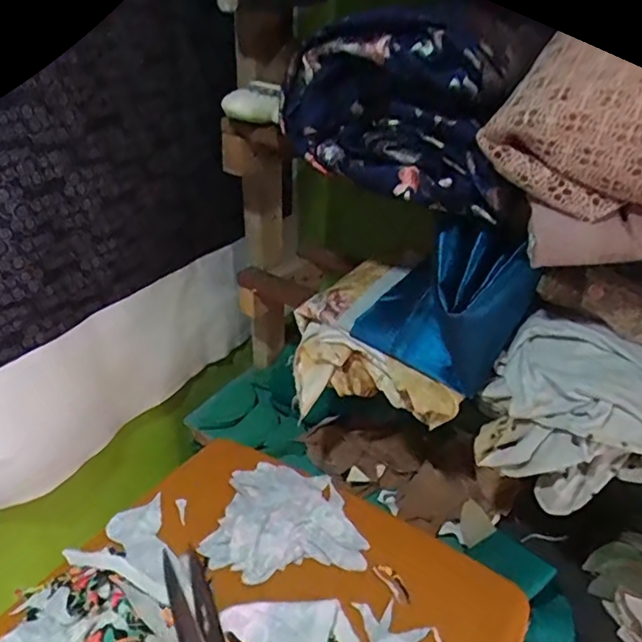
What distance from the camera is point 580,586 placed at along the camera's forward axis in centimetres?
77.7

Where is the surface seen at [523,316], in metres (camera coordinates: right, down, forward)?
(0.246, -0.005, 0.712)

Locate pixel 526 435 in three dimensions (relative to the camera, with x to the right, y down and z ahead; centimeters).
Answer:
(23.4, 13.0, 66.7)

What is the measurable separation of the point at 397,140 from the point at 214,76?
0.369m

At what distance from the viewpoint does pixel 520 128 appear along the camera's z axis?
544 millimetres

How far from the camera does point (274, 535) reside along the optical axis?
2.329 feet

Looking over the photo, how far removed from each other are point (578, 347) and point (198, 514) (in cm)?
51.5

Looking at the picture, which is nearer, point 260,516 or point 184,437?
point 260,516

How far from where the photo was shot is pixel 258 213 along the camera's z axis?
101.0cm

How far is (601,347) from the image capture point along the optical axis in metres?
0.652

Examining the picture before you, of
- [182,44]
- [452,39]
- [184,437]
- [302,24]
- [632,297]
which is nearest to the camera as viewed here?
[452,39]

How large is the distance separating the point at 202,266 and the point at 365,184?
44.1 cm

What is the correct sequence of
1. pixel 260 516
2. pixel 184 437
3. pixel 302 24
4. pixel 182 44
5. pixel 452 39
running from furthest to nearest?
pixel 184 437 > pixel 302 24 > pixel 182 44 > pixel 260 516 > pixel 452 39

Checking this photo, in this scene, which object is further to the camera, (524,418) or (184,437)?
(184,437)

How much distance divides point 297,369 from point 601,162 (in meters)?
0.452

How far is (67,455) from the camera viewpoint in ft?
3.073

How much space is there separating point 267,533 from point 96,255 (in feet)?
1.476

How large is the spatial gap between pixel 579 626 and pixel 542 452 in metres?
0.252

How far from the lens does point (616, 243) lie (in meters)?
0.573

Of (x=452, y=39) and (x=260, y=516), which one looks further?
(x=260, y=516)

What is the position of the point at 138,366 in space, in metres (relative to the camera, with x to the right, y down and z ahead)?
(-0.308, 0.076, 0.990)

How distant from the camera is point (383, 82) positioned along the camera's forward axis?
0.636 meters

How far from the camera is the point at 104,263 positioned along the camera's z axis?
0.849m
